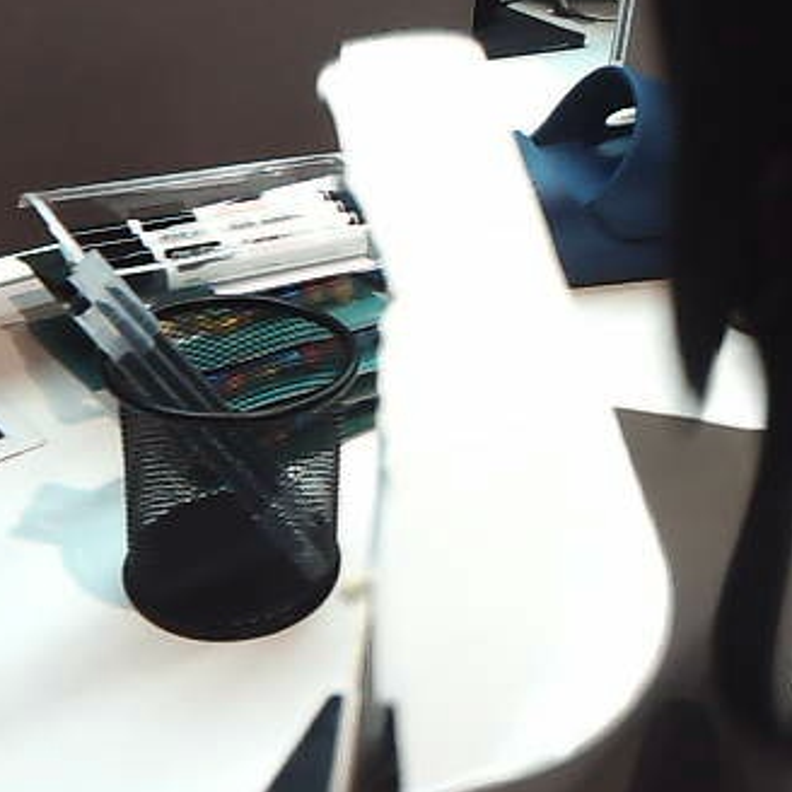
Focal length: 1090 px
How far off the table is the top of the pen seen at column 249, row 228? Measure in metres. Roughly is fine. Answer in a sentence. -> It reaches 0.07 m.
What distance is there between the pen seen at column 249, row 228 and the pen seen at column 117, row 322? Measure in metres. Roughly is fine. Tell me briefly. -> ~0.17 m
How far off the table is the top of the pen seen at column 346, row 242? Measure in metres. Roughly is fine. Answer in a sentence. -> It reaches 0.07 m.
